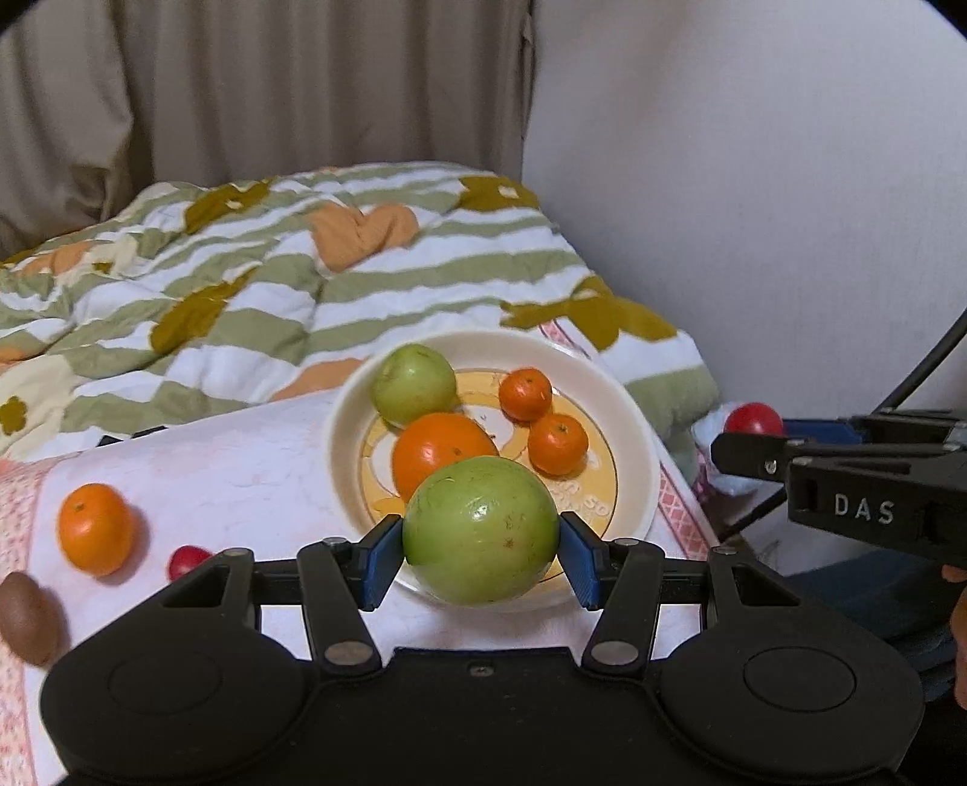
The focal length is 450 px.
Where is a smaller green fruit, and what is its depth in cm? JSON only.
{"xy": [413, 383], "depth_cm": 26.3}
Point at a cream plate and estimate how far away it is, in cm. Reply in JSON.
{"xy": [635, 448], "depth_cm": 27.8}
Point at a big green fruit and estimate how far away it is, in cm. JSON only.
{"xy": [481, 529], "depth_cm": 12.1}
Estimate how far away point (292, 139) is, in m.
1.02
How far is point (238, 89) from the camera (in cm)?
83.7
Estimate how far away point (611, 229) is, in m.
0.92
